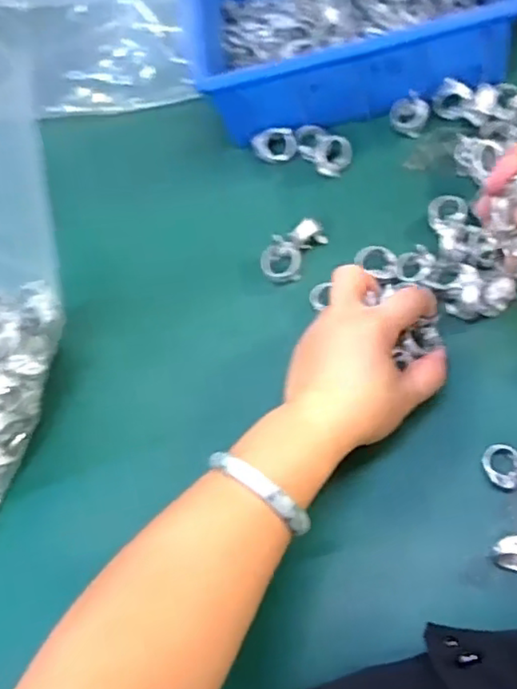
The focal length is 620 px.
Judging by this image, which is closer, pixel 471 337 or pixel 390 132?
pixel 471 337

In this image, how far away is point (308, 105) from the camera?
20.49 inches

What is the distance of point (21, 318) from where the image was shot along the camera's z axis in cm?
46.2

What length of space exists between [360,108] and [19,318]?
0.984 feet

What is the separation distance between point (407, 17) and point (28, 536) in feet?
1.600

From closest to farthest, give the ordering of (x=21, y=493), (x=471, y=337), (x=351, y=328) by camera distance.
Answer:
(x=351, y=328) → (x=471, y=337) → (x=21, y=493)

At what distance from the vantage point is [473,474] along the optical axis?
1.230 ft

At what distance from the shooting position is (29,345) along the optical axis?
465 millimetres

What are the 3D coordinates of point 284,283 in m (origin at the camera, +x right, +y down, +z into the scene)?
(0.021, -0.044, 0.482)

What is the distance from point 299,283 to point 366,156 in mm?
115

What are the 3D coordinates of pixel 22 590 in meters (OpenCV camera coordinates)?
(-0.170, 0.181, 0.457)

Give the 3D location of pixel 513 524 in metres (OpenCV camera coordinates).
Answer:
(0.158, 0.111, 0.358)

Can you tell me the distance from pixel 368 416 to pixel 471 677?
0.161m

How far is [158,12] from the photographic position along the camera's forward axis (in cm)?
58.7

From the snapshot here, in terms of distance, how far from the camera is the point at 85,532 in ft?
1.557

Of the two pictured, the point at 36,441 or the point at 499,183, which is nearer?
the point at 499,183

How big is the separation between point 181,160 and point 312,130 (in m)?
0.108

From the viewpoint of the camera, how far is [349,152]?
1.651 ft

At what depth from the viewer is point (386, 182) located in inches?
19.38

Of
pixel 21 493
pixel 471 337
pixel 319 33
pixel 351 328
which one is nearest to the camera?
pixel 351 328

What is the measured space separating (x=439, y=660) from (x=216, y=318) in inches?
12.07

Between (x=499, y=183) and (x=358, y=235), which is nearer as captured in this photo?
(x=499, y=183)

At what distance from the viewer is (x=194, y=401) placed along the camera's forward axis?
0.487 meters
